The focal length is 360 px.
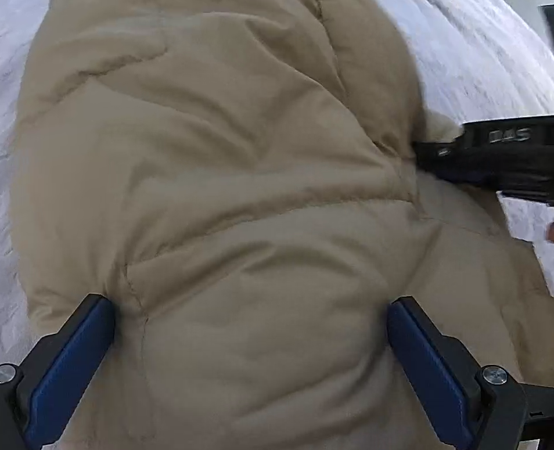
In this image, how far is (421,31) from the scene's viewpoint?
1.429ft

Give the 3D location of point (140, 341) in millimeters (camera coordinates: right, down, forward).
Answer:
(-38, 34, 94)

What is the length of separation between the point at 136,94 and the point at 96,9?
5.5 cm

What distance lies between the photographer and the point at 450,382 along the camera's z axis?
7.4 cm

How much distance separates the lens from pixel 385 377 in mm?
98

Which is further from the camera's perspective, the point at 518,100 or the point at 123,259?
the point at 518,100

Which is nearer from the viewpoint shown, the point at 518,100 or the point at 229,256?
the point at 229,256

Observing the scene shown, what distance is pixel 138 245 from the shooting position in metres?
0.094

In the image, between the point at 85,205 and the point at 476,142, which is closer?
the point at 85,205

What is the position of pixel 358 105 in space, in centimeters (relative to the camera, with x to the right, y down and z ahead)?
(3.3, -4.6, 13.4)

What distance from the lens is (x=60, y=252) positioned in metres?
0.100

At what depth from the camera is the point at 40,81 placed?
11.0cm

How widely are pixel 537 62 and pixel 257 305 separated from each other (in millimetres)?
795

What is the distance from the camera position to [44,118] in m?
0.108

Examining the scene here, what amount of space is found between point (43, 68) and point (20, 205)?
0.182 feet

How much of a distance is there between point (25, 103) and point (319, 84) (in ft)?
0.386

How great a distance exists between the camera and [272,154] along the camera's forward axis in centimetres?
11.0

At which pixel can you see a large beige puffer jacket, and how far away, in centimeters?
(214, 162), 10.4 centimeters
